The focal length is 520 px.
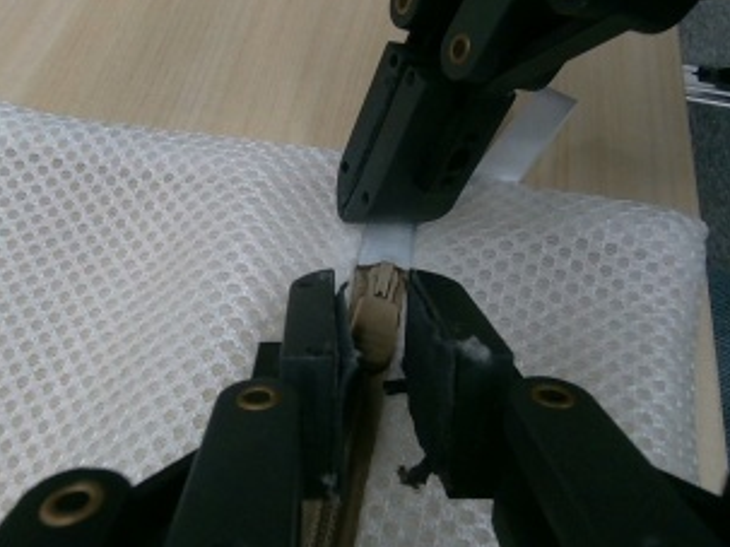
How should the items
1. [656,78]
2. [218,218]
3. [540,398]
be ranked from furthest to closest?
[656,78]
[218,218]
[540,398]

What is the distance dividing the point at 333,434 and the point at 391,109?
6.4 centimetres

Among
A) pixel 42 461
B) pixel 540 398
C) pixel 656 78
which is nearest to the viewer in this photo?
pixel 540 398

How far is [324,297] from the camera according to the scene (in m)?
0.09

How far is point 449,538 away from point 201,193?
9.4 cm

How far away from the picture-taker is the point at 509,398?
67 mm

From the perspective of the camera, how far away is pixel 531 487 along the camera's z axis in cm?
5.9

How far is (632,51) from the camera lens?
173mm

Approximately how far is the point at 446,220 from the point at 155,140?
79 mm

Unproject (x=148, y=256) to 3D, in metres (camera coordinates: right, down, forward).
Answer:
(-0.052, -0.004, 0.121)

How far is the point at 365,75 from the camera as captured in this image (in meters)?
0.16

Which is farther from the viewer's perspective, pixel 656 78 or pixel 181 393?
pixel 656 78

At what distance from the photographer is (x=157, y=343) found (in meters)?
0.11

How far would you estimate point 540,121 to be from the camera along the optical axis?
132 mm

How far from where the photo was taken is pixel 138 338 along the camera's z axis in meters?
0.11

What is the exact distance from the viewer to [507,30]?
0.270ft

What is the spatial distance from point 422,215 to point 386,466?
5.7 cm

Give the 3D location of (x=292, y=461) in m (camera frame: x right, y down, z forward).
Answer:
(-0.008, 0.020, 0.055)

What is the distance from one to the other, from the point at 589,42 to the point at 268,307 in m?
0.08

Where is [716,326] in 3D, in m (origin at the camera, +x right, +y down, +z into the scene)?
(0.118, 0.018, 0.183)

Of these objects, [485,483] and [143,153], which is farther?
[143,153]

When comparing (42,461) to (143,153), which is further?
(143,153)

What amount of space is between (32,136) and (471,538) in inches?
5.54
